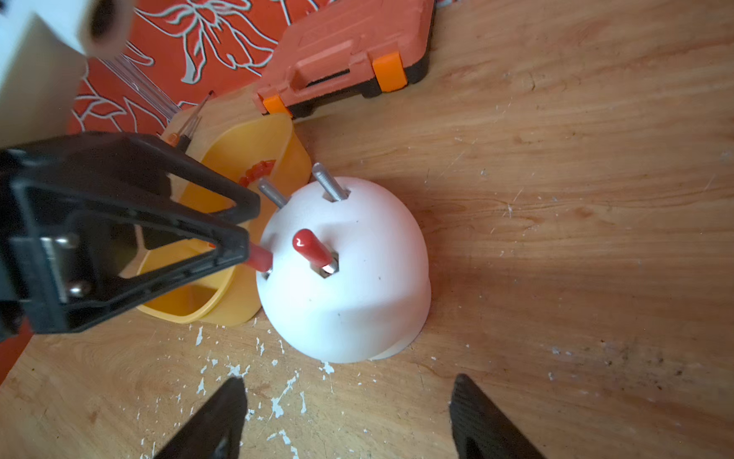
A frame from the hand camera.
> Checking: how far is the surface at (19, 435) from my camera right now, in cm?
37.2 cm
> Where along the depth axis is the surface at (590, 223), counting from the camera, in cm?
21.1 cm
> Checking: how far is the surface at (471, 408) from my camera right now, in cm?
8.6 cm
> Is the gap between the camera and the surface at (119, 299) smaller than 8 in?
Yes
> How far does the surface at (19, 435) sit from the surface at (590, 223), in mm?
740 mm
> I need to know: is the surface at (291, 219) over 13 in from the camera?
No
